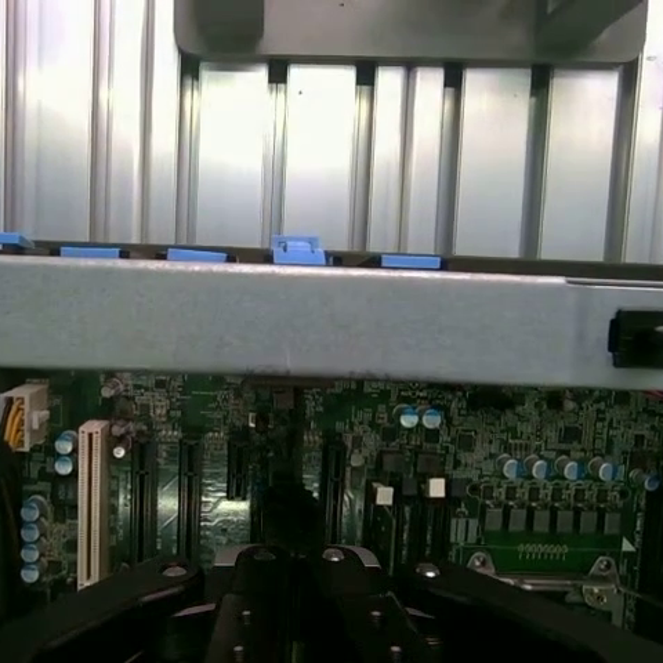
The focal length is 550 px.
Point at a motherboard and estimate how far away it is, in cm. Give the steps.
Pixel: (518, 484)
Edge pixels: (24, 481), (643, 509)
Apparent size = sqrt((643 - 24)**2 + (509 - 481)**2) = 620 px
Real size ~ 27.2 cm
Depth = focal length * real size / apparent size = 550 * 27.2 / 620 = 24.1 cm
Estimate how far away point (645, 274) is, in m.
0.23
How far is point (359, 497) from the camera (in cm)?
23.6
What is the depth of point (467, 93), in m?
0.24
